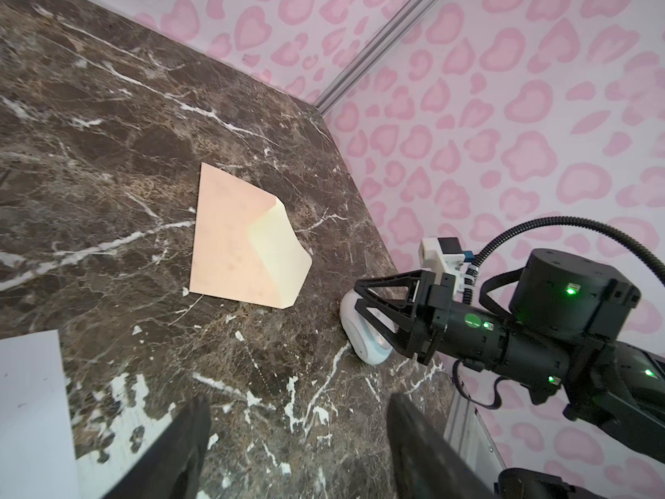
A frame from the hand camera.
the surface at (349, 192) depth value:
65.2cm.
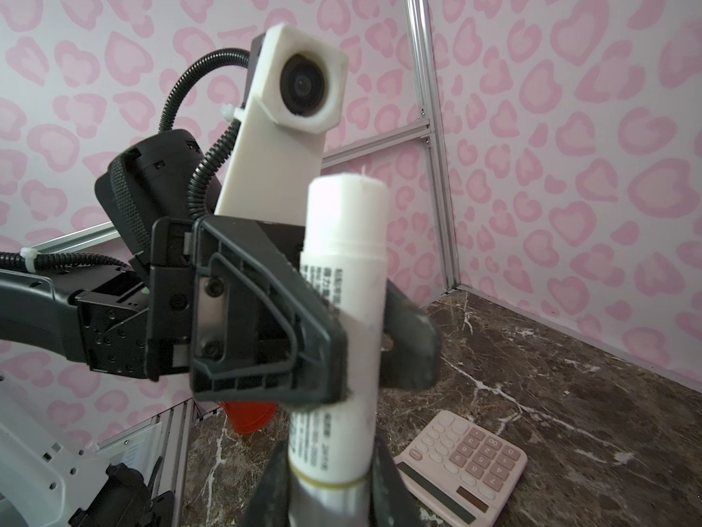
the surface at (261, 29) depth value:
55.9cm.
